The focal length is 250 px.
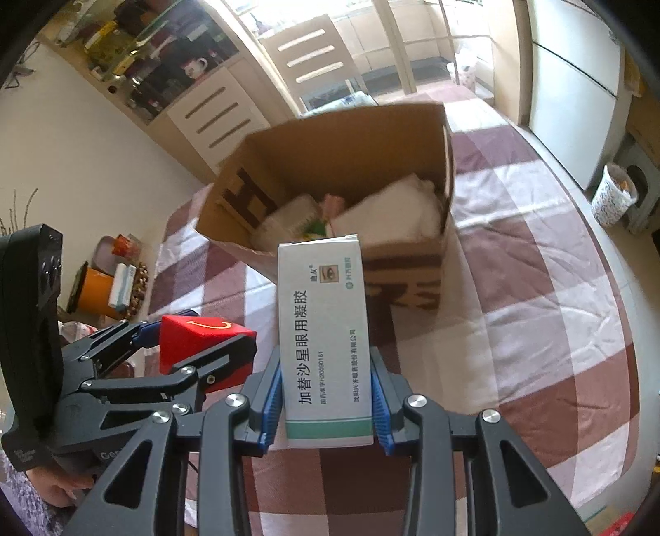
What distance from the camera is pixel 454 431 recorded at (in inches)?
2.56

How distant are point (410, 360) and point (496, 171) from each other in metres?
0.30

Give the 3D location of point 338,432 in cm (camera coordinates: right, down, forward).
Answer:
(0.6, 6.1, 9.2)

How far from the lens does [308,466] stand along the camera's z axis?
25.6cm

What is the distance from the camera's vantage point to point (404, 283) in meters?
0.19

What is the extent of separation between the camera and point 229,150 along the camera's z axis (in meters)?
1.05

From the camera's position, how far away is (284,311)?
0.348ft

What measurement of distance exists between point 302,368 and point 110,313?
0.78 meters

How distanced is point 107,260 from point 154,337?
2.491 ft

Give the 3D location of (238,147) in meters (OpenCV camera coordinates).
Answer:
(-0.102, -0.164, 0.258)

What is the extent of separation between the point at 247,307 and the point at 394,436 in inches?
13.42

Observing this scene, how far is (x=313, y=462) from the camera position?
0.842ft

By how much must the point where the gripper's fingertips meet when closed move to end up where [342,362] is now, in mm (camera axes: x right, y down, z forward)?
(6, -6, -30)

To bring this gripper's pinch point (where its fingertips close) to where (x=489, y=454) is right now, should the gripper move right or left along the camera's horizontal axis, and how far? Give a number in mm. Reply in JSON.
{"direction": "right", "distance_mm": 46}

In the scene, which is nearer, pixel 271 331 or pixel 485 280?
pixel 485 280

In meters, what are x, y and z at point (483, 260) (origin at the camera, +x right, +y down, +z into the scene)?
(0.191, -0.030, 0.261)

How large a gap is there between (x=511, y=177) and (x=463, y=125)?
0.475 ft

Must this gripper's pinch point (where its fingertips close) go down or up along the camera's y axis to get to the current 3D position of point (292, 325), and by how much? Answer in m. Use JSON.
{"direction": "up", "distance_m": 0.020}

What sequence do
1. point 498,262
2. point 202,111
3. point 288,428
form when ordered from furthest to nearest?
point 202,111 > point 498,262 > point 288,428

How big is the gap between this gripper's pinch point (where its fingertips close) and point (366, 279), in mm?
84

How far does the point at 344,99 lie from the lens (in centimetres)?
101.8

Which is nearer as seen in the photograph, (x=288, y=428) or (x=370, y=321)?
(x=288, y=428)

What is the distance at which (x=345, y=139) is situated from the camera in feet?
0.78

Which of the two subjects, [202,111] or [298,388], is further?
[202,111]

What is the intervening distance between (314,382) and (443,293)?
22.5 cm

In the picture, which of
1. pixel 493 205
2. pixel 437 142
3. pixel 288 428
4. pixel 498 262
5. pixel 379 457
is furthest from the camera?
pixel 493 205

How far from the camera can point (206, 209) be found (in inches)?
9.46
